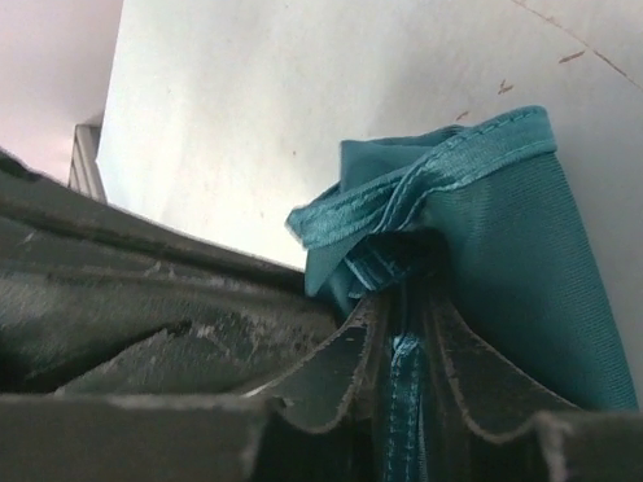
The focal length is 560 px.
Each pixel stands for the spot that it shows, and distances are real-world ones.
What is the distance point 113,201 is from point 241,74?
248 mm

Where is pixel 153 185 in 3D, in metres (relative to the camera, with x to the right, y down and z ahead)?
(-0.105, -0.036, 0.378)

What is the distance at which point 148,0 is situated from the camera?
0.382 m

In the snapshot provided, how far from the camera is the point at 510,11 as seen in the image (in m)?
0.129

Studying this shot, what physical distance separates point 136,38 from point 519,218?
1.199ft

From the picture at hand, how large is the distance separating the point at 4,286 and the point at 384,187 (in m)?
0.077

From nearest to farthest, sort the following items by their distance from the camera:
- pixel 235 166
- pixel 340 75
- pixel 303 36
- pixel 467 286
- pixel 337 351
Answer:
1. pixel 337 351
2. pixel 467 286
3. pixel 340 75
4. pixel 303 36
5. pixel 235 166

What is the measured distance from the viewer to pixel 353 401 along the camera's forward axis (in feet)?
0.250

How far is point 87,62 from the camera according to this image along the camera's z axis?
541 millimetres

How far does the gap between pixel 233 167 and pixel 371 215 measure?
16.4 centimetres

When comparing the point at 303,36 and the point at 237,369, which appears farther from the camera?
the point at 303,36

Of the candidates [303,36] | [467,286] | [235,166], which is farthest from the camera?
[235,166]

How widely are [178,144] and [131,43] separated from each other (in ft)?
0.413

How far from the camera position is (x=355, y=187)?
0.392 ft

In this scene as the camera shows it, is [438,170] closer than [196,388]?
Yes

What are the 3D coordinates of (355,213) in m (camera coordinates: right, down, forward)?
(0.008, -0.006, 0.120)

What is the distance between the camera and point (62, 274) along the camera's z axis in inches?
4.66

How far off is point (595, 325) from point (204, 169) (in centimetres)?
23.7

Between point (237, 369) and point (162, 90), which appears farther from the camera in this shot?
point (162, 90)

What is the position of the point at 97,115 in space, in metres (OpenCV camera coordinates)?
(-0.215, -0.123, 0.584)

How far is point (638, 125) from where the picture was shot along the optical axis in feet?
0.337

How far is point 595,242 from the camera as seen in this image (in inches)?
4.39

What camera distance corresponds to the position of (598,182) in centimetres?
11.1
